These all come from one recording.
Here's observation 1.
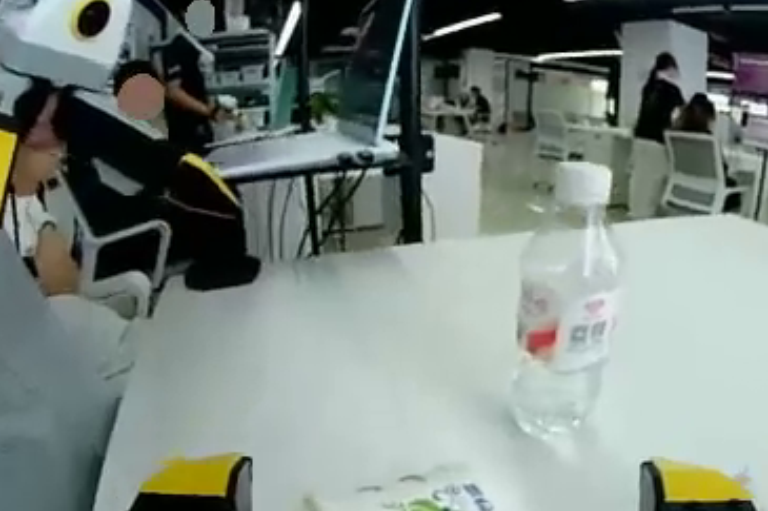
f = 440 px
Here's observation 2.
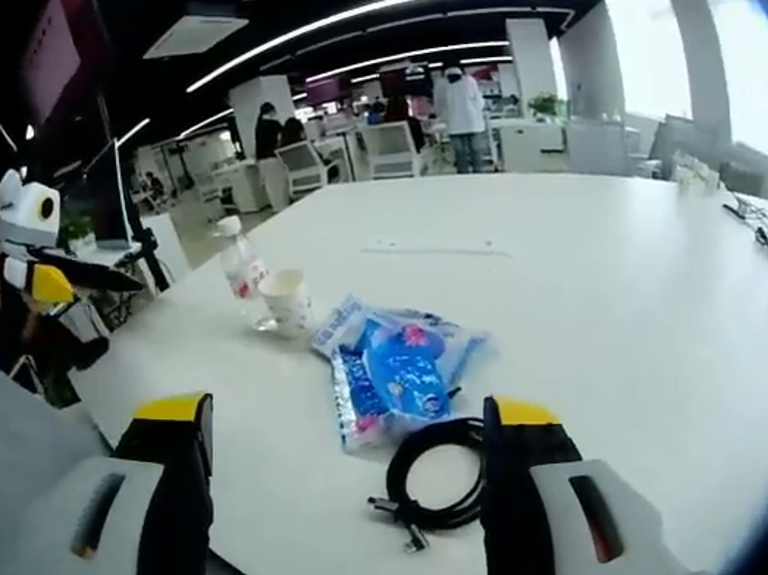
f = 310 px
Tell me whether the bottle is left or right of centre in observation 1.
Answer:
Right
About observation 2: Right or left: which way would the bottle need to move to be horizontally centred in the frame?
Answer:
Right
